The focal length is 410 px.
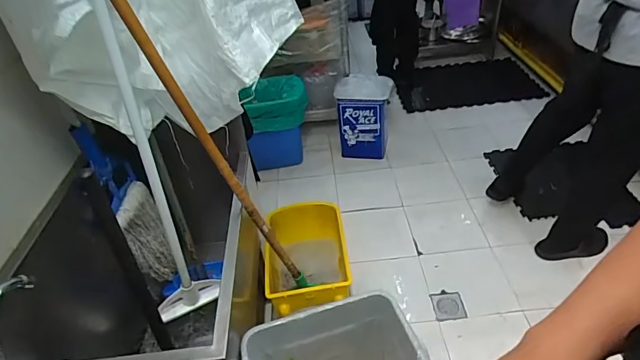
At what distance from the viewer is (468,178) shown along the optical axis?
6.497 ft

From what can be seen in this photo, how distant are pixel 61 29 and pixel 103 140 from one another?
1.068 feet

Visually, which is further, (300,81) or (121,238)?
(300,81)

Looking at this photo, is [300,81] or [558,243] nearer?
[558,243]

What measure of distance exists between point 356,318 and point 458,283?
65.3 centimetres

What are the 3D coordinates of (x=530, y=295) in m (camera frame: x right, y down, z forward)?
(0.741, 0.405, 1.453)

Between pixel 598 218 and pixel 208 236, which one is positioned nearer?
pixel 208 236

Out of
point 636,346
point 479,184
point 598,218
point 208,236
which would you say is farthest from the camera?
point 479,184

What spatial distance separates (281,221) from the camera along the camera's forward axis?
148.9cm

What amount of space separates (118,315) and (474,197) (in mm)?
1486

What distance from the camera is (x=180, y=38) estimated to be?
0.933 meters

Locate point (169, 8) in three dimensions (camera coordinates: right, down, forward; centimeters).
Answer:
(-33.0, -37.5, 90.6)

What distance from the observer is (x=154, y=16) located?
2.982ft

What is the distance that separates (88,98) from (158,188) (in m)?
0.227

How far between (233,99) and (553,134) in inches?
50.62

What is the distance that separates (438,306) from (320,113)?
4.034 ft

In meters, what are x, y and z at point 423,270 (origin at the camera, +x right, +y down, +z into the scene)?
(0.401, 0.351, 1.602)

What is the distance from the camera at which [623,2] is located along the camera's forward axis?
1.043 m

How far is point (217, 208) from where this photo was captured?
124.8cm

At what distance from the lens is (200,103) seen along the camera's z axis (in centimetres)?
96.6

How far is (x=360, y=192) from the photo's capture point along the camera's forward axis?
1947mm

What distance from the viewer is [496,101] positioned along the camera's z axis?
247.4 centimetres

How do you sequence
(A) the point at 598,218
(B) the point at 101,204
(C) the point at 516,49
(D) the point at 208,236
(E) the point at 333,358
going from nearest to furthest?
(B) the point at 101,204 → (E) the point at 333,358 → (D) the point at 208,236 → (A) the point at 598,218 → (C) the point at 516,49
